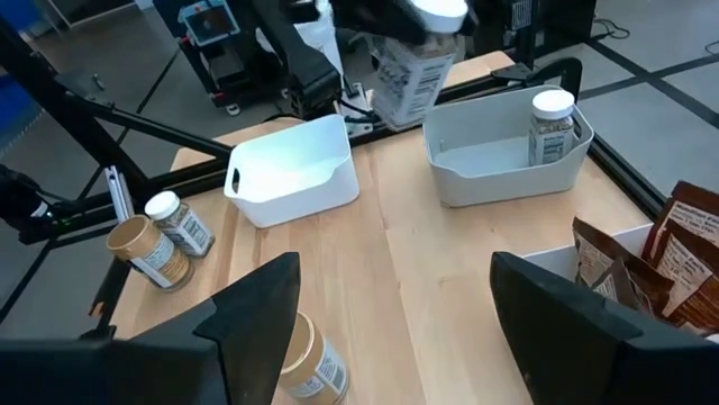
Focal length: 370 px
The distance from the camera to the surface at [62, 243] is 2.29 m.
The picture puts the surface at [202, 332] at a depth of 0.06 m.
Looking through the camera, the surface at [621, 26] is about 2.30 m away.
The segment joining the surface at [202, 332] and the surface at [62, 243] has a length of 2.92 m.
